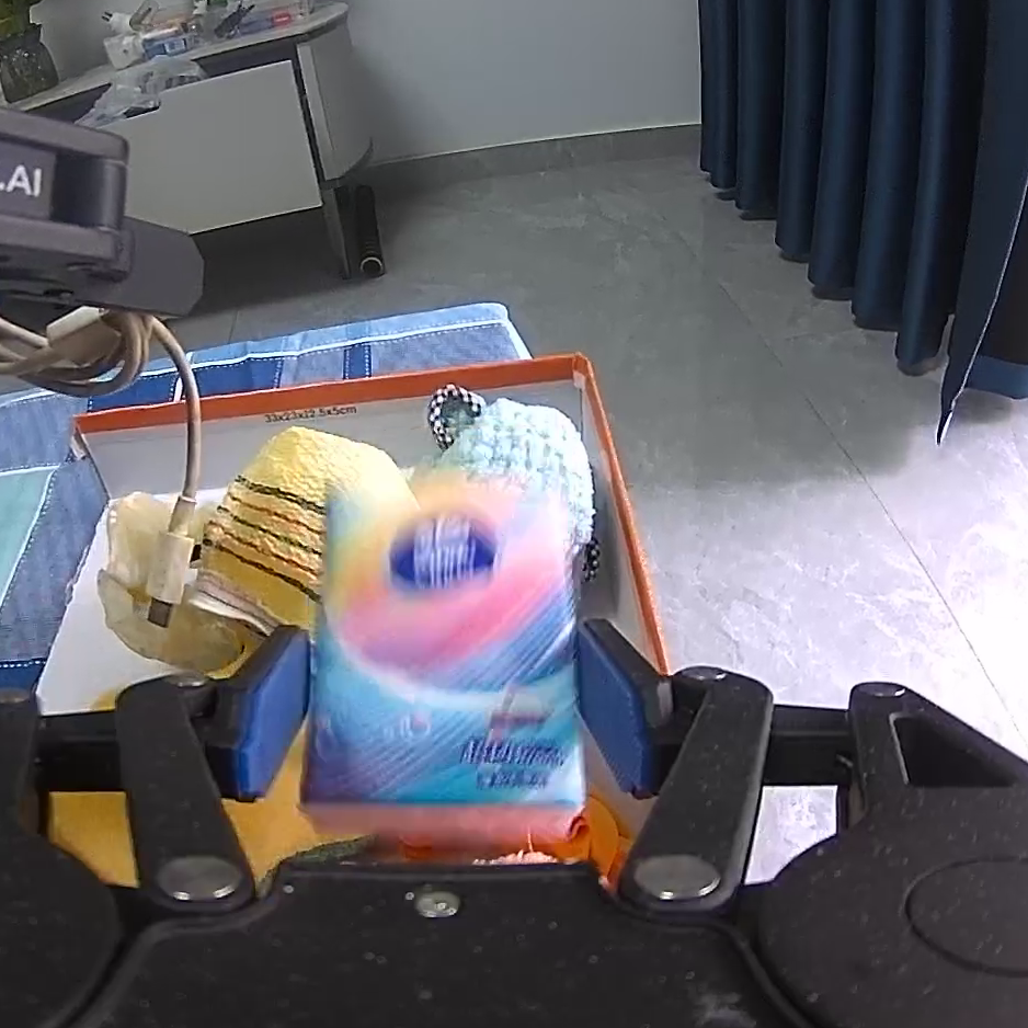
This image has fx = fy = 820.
Input: Could you tell me how far apart the orange-rimmed white box at pixel (136, 445) and the colourful tissue pack at pixel (446, 732) really are?
Output: Around 27.3 centimetres.
Input: To pick up the colourful tissue pack, how wide is it across?
Output: About 4.2 centimetres, judging by the image.
Input: Depth to the colourful tissue pack, please.
Output: Estimated at 12.1 centimetres.
